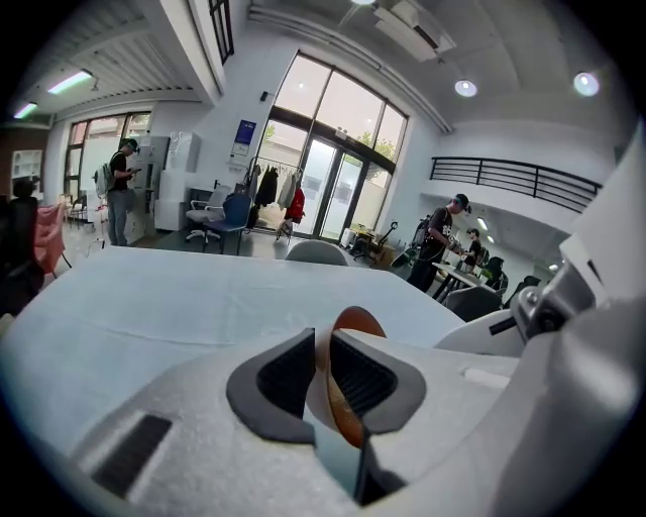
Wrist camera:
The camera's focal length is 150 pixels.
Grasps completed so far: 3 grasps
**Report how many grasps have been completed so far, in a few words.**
3 grasps

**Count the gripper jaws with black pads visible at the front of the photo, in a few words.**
Two gripper jaws

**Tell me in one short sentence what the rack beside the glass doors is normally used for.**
It is used for hanging up coats and other clothes.

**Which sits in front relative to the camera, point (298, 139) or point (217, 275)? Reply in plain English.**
Point (217, 275), by the look of it.

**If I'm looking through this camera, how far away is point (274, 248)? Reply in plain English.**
The camera is 9 feet from point (274, 248).

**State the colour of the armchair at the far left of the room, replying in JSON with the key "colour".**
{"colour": "red"}

